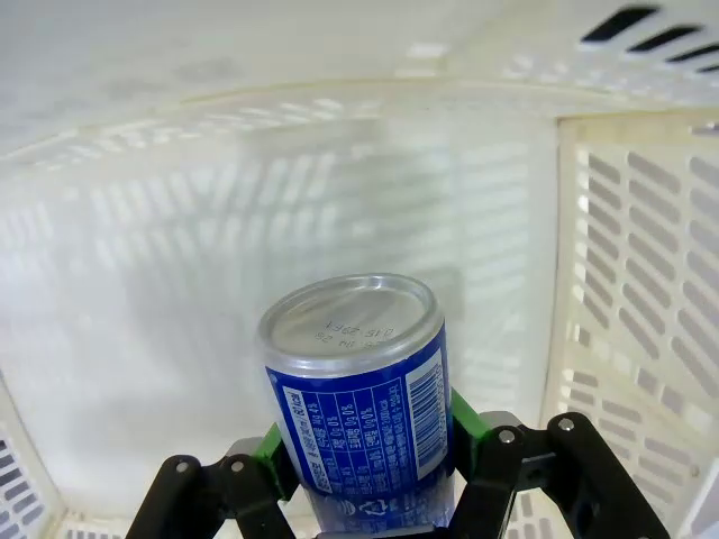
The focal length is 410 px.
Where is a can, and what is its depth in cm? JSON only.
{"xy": [353, 345], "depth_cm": 9.5}
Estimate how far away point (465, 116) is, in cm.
18.0
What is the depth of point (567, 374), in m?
0.212
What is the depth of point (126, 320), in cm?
18.9
